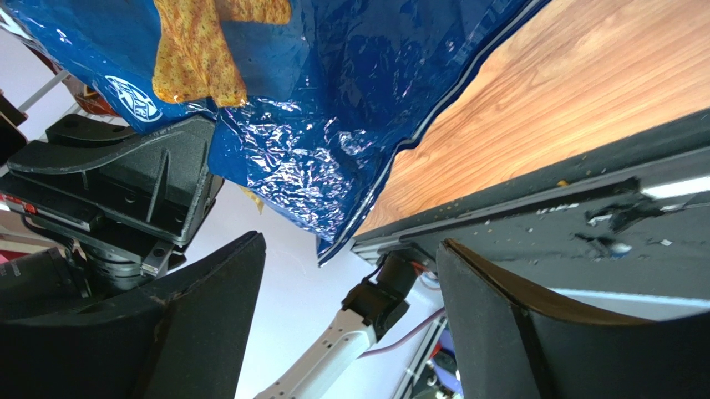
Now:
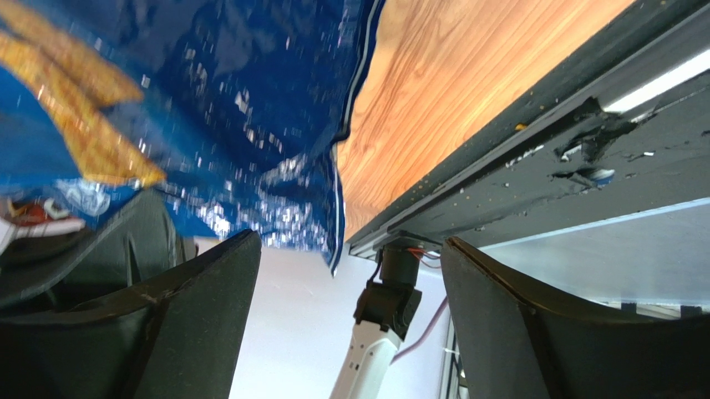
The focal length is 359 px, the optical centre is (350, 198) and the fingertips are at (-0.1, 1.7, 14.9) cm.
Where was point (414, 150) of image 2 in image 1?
[462, 171]
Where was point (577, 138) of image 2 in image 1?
[610, 208]
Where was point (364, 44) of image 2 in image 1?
[467, 70]
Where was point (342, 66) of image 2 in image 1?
[443, 80]
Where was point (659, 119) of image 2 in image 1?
[685, 215]
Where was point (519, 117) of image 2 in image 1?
[565, 174]
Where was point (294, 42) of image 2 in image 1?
[424, 40]
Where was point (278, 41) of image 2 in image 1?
[414, 31]
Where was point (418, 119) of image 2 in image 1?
[480, 145]
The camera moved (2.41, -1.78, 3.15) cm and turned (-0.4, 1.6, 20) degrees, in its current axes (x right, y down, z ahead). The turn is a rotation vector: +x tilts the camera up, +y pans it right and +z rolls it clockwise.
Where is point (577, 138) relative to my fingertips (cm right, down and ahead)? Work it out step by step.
Same point in image 1: (610, 208)
Lens distortion: small
Without the rotation = (610, 208) rotated by (0.4, -1.6, -20) degrees = (583, 119)
Parallax in y = 119 - 138 = -19 px
Pixels from centre = 119 - 198 = -79 px
Depth = (focal length * move down - pixels from centre * move ahead) / parallax = (359 * (-1.78) - (-79) * 3.15) / (-19) = (-639.02 - (-248.85)) / (-19) = -390.17 / (-19) = 20.5 cm
Right of the camera: about 13.2 cm
Down from the camera: about -3.5 cm
Offset = (right, down, depth) - fingertips = (13.2, -3.5, 20.5) - (-0.1, 1.7, 14.9) = (13.3, -5.2, 5.6) cm
Between the fingers? no
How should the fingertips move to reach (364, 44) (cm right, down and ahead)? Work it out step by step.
Same point in image 1: (467, 70)
Lens distortion: small
Without the rotation = (467, 70) rotated by (0.4, -1.6, -20) degrees = (406, 38)
Parallax in x = 406 - 364 = 42 px
Pixels from centre = 406 - 350 = 56 px
Depth = (focal length * move right - pixels from centre * move ahead) / parallax = (359 * 2.41 - 56 * 3.15) / 42 = (865.19 - 176.4) / 42 = 688.79 / 42 = 16.4 cm
Right of the camera = (x - centre x) * depth / focal length = (364 - 350) * 16.4 / 359 = 0.6 cm
Down from the camera = (y - centre y) * depth / focal length = (44 - 198) * 16.4 / 359 = -7.0 cm
Offset = (right, down, depth) - fingertips = (0.6, -7.0, 16.4) - (-0.1, 1.7, 14.9) = (0.7, -8.7, 1.5) cm
Between the fingers? no
